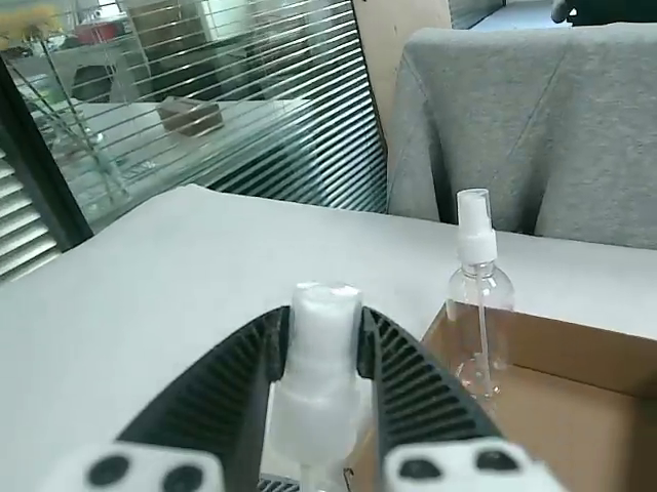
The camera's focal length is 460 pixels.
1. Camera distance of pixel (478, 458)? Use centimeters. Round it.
7 cm
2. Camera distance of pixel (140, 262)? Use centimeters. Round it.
59 cm
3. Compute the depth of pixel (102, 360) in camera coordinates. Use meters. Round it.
0.45 m
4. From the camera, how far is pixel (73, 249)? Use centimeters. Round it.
66 cm
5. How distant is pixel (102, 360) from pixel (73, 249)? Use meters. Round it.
0.28 m
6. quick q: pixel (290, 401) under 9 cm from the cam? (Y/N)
N
